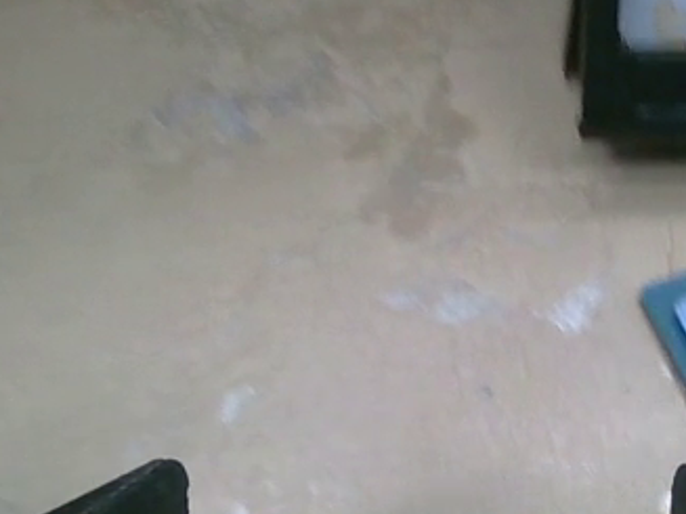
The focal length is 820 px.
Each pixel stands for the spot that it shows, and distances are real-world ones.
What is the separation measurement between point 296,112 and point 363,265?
7.3 centimetres

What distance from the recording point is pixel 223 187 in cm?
29.2

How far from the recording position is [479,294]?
25.4 centimetres

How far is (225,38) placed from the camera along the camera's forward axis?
336mm

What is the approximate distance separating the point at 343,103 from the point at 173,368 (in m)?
0.116

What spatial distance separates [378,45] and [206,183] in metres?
0.087

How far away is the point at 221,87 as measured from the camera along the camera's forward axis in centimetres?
32.0

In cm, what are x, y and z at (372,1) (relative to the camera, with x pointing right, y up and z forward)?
(1.3, 10.1, 33.9)

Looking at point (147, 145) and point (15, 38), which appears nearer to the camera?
point (147, 145)

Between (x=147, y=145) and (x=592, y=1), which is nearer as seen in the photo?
(x=592, y=1)

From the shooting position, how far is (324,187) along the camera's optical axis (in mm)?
287

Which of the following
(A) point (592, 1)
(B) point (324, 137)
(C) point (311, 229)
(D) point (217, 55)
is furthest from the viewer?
(D) point (217, 55)

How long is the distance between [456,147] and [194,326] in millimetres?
108

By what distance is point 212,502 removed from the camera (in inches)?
8.96

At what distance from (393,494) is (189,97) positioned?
17.1 centimetres

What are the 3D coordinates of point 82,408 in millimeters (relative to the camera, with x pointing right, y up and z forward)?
(-76, -45, 251)

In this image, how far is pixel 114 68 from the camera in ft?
1.095

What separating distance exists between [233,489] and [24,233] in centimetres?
12.1

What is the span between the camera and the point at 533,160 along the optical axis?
282 millimetres

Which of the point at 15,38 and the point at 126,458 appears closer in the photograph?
the point at 126,458

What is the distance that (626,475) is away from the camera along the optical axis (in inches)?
8.43

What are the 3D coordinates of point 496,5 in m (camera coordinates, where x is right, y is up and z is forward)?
(0.061, 0.099, 0.330)

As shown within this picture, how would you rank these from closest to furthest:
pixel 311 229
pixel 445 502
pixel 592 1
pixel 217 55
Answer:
pixel 445 502 < pixel 592 1 < pixel 311 229 < pixel 217 55
